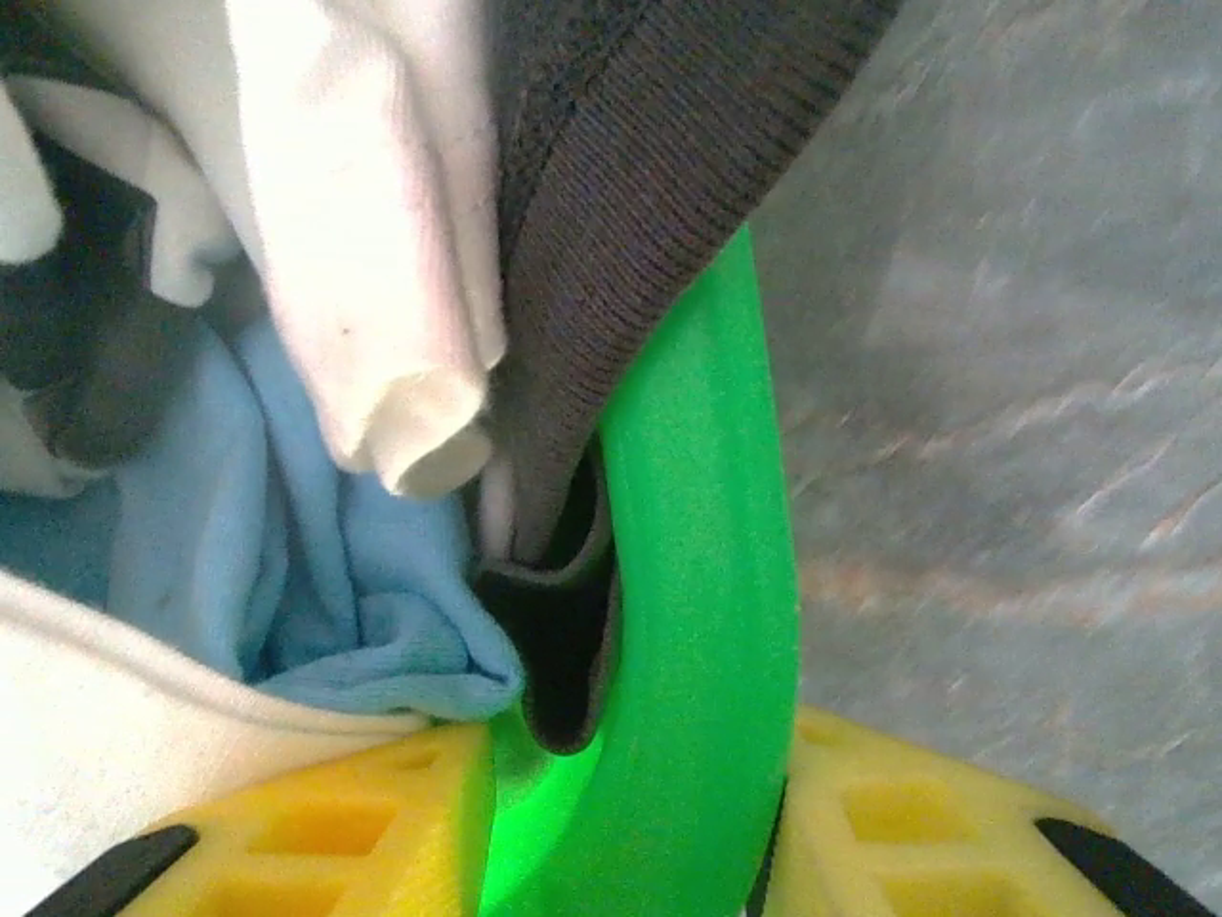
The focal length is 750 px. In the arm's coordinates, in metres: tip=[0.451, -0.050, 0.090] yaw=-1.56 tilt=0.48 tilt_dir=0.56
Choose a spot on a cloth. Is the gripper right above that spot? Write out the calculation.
Cloth: pixel (340, 134)
Spot straight below the gripper: (611, 738)
Offset right in the image ≈ -0.014 m
Offset up in the image ≈ 0.065 m
Image right, in the arm's axes = (cos(yaw), sin(yaw)) = (cos(-1.56), sin(-1.56)) = (0.011, -1.000)
Image up, in the arm's axes = (-sin(yaw), cos(yaw)) = (1.000, 0.011)
Move = offset right × image right + offset up × image up = -0.014 × (0.011, -1.000) + 0.065 × (1.000, 0.011) = (0.065, 0.015) m
Goal = tip + move = (0.451, -0.050) + (0.065, 0.015) = (0.516, -0.035) m
Distance to move = √(0.065² + 0.015²) = 0.067 m
Lined up (within 0.02 m)? 0.067 ≥ 0.02, so no
